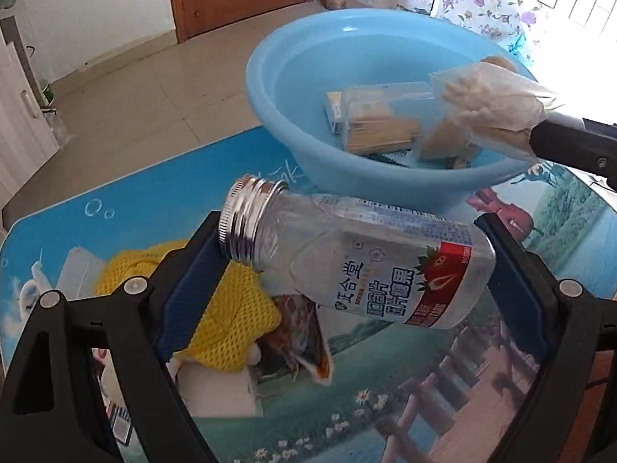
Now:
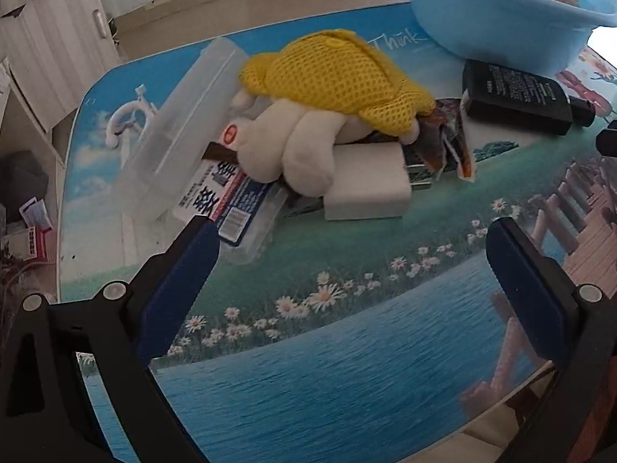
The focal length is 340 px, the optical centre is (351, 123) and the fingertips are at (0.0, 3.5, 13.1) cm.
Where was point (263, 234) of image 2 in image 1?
[140, 440]
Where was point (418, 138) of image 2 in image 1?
[261, 359]
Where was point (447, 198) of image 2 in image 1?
[307, 395]
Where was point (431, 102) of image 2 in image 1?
[276, 318]
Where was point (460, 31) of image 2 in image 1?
[330, 184]
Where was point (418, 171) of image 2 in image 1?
[272, 377]
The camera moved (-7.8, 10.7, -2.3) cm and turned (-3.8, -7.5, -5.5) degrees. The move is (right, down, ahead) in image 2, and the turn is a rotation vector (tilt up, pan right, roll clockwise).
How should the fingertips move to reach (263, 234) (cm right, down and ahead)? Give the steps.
Same point in image 1: (140, 440)
Lens distortion: too large to triangulate
Depth by eye ~ 14.9 cm
Right of the camera ~ -4.1 cm
Down from the camera ~ 5.2 cm
Offset = (right, down, depth) - fingertips = (-4.1, 5.2, 14.9) - (0.0, 3.5, 13.1) = (-4.1, 1.7, 1.8) cm
If I closed now, would that point be between the fingertips? no
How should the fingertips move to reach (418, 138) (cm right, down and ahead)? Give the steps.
Same point in image 1: (261, 359)
Lens distortion: too large to triangulate
Depth by eye ~ 19.3 cm
Right of the camera = (x - centre x) * depth / focal length = (418 - 351) * 19.3 / 340 = 3.8 cm
Down from the camera = (y - centre y) * depth / focal length = (138 - 123) * 19.3 / 340 = 0.9 cm
Offset = (right, down, depth) - fingertips = (3.8, 0.9, 19.3) - (0.0, 3.5, 13.1) = (3.8, -2.6, 6.2) cm
If I closed now, would that point be between the fingertips? no
